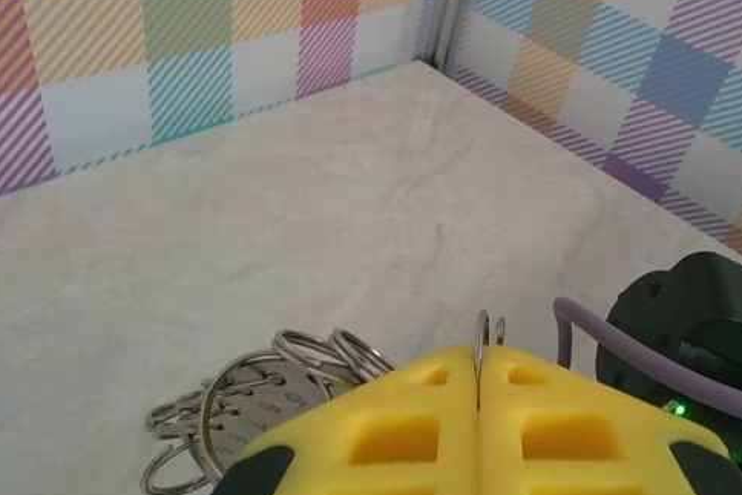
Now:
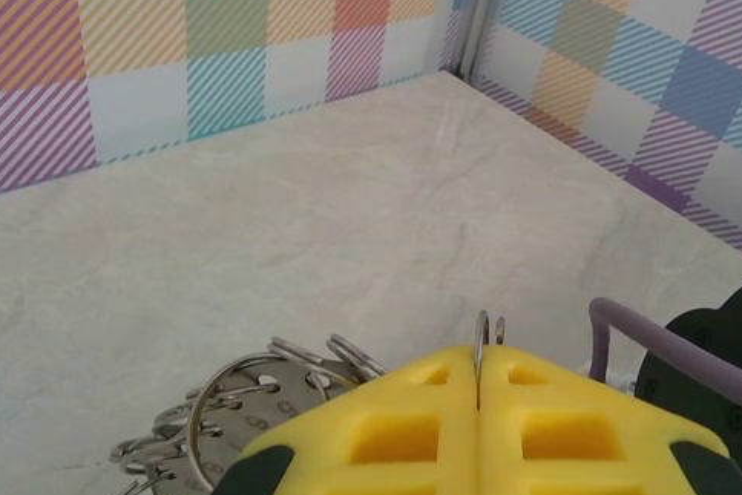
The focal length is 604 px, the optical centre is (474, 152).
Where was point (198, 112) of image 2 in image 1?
[162, 115]
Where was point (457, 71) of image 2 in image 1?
[432, 60]
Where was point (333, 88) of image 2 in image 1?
[303, 83]
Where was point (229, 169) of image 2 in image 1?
[196, 175]
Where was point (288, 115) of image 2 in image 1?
[258, 114]
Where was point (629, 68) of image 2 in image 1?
[606, 56]
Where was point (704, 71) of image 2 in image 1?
[681, 59]
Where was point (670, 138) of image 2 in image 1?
[648, 127]
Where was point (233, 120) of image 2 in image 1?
[200, 121]
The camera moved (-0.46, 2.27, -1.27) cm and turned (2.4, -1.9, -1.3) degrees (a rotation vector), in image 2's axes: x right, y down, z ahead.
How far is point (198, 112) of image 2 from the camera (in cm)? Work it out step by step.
Same point in image 1: (162, 115)
Lens distortion: small
With the camera's turn undone = (162, 115) rotated by (-2.4, 1.9, 1.3) degrees = (188, 134)
Parallax in y = 134 - 112 = 22 px
Pixels from centre = 134 - 152 = -18 px
Depth = (focal length · move down - pixels from centre · move ahead) / parallax = (604 · 2.27 - (-18) · (-1.27)) / 22 = (1371.08 - 22.86) / 22 = 1348.22 / 22 = 61.3 cm
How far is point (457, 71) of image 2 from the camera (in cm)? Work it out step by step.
Same point in image 1: (432, 60)
Lens distortion: small
With the camera's turn undone = (432, 60) rotated by (-2.4, 1.9, 1.3) degrees = (454, 85)
Parallax in y = 85 - 71 = 14 px
Pixels from centre = 85 - 152 = -67 px
Depth = (focal length · move down - pixels from centre · move ahead) / parallax = (604 · 2.27 - (-67) · (-1.27)) / 14 = (1371.08 - 85.09) / 14 = 1285.99 / 14 = 91.9 cm
